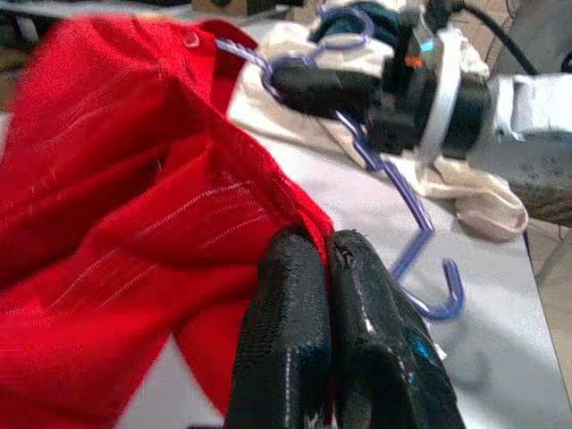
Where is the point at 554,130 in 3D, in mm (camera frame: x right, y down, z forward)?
(141, -47, 190)

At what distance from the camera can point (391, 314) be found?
63mm

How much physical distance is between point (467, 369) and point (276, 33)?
0.637m

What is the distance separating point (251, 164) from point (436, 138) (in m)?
0.149

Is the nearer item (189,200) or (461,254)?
(189,200)

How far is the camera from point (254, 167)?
10.7cm

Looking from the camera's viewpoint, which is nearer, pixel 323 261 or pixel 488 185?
pixel 323 261

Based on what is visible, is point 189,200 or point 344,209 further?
point 344,209

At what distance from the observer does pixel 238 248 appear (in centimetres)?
11.7

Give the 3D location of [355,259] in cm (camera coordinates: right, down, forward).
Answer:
(1.3, 0.9, 7.3)

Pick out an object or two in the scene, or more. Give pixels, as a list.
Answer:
- small hook (457, 290)

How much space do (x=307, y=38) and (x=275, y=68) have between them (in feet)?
1.355

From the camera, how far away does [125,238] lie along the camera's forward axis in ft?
0.422

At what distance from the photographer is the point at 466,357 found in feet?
0.864

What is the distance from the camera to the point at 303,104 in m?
0.233

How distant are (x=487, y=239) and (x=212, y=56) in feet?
1.041

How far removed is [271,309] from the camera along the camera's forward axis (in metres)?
0.063

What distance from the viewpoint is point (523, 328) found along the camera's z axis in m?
0.287
